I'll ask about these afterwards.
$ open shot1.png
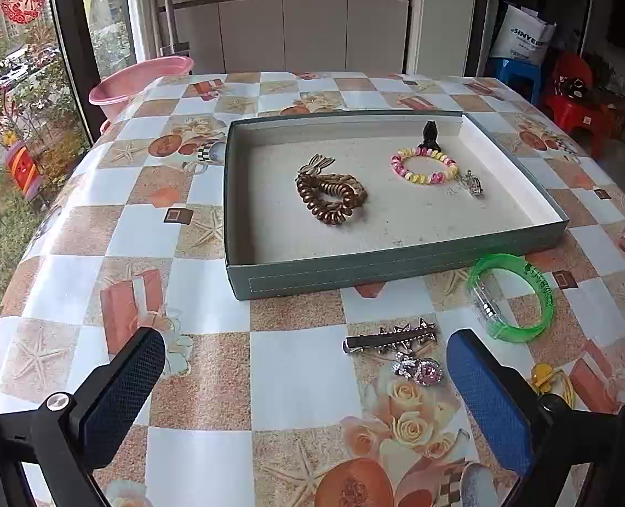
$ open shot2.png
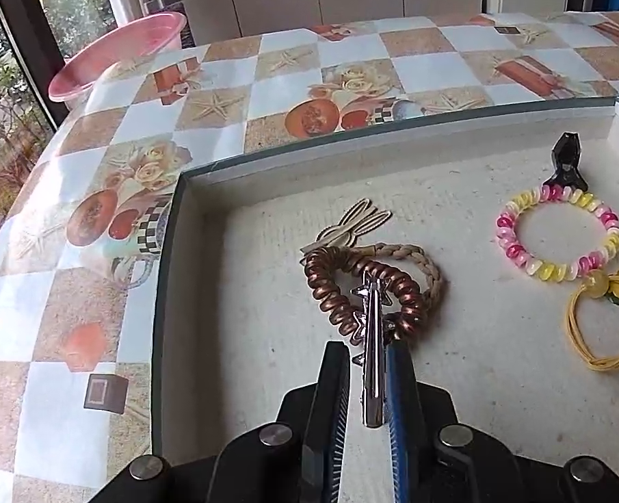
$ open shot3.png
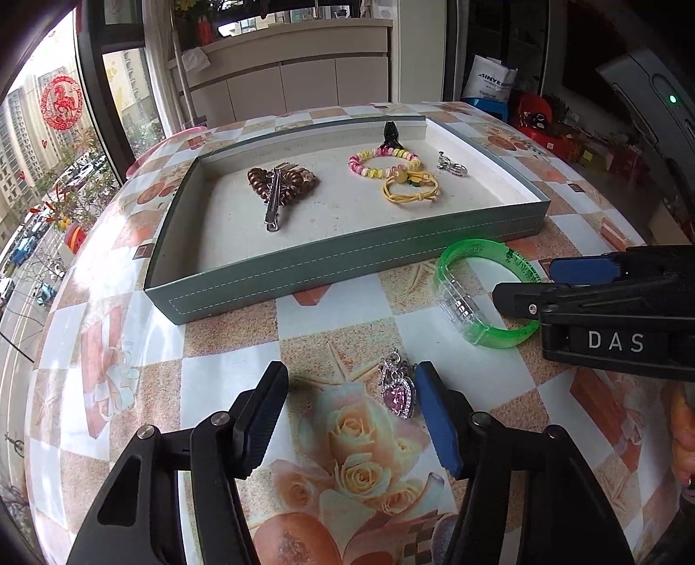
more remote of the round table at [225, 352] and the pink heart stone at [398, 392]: the round table
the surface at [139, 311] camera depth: 15.3 centimetres
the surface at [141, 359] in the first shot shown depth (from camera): 9.1 centimetres
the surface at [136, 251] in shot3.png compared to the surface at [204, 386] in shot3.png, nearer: the surface at [204, 386] in shot3.png
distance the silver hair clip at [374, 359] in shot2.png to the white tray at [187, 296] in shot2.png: 9.9 centimetres
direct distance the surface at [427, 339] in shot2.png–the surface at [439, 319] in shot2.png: 1.1 centimetres
